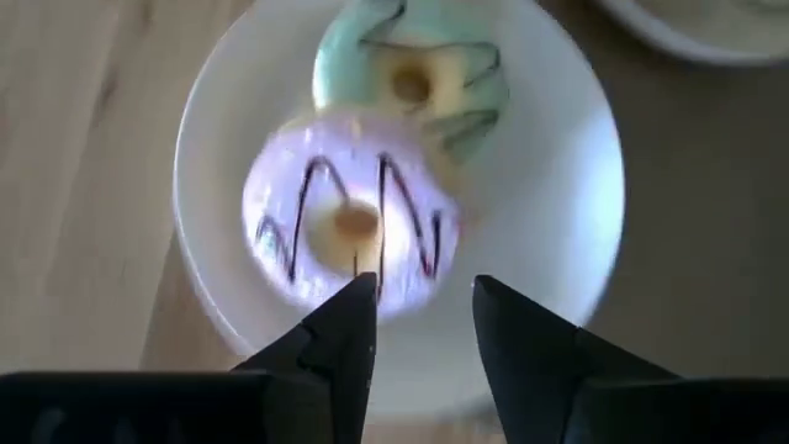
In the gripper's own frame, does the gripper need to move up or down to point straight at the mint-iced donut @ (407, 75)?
up
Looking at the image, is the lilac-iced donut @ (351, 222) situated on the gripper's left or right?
left
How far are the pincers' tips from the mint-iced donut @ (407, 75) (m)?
around 0.099m
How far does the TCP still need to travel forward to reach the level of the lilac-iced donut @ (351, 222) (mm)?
around 31mm
